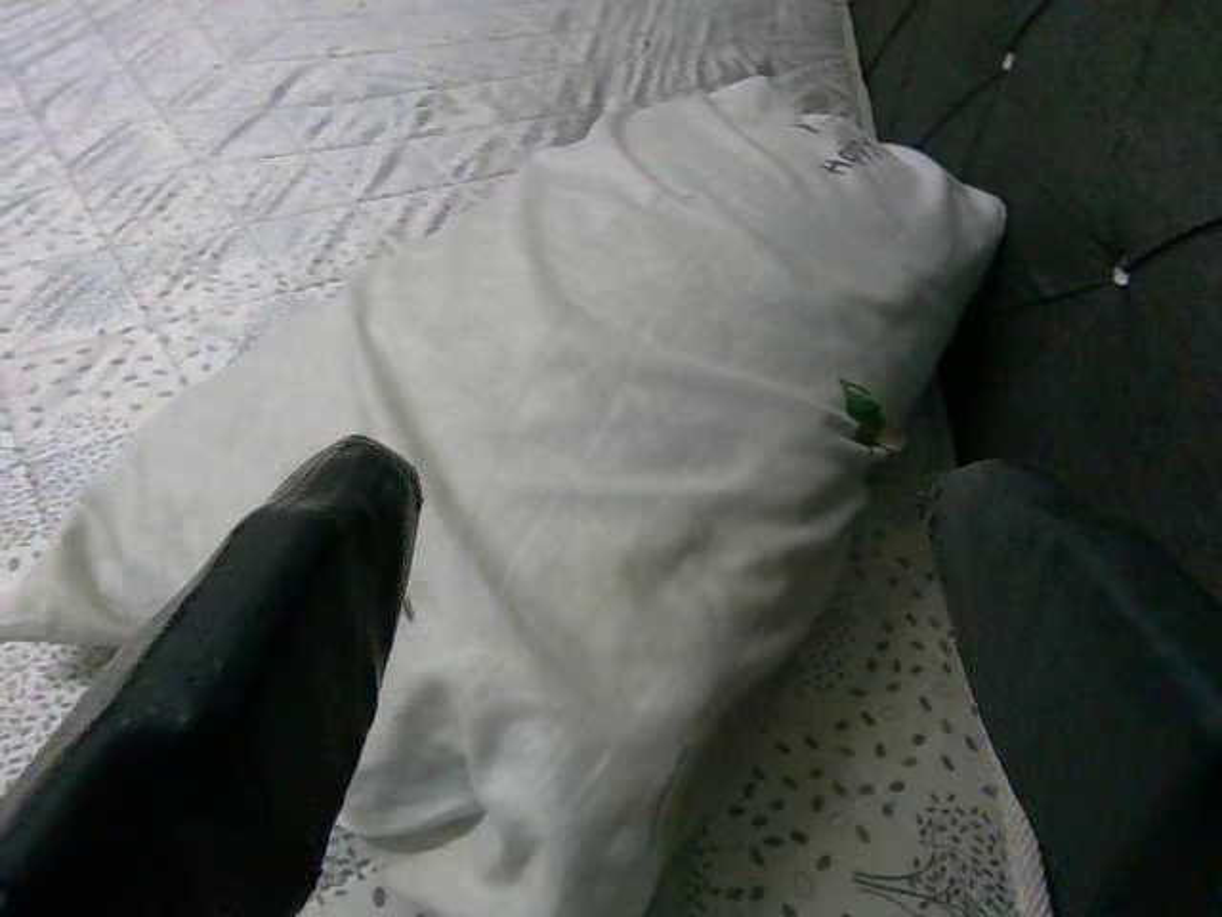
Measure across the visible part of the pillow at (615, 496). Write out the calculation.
Real size ≈ 30.0 cm
Opposite edges: (307, 311), (812, 614)
Size in the image = √((812 − 307)² + (614 − 311)²) = 589 px
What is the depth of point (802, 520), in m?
0.359
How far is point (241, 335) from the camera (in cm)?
56.6
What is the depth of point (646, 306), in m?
0.387
